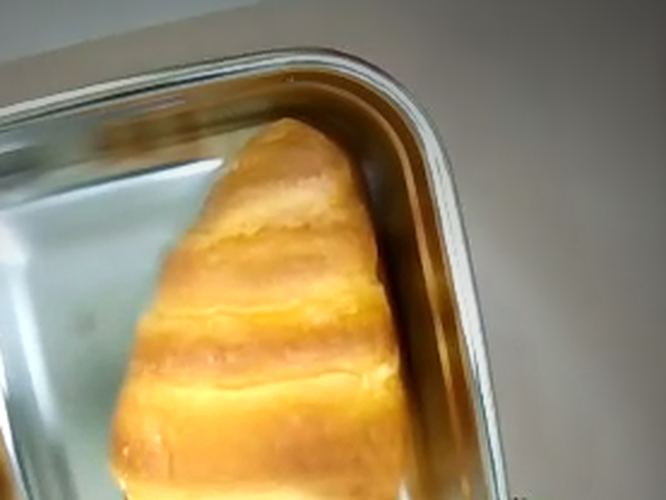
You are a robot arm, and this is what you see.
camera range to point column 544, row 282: 0.235 m
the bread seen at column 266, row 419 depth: 0.180 m
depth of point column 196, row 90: 0.175 m
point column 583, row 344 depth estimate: 0.238 m
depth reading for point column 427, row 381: 0.212 m
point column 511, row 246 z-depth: 0.233 m
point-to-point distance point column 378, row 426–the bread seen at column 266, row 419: 0.025 m
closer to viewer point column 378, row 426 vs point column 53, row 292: point column 378, row 426
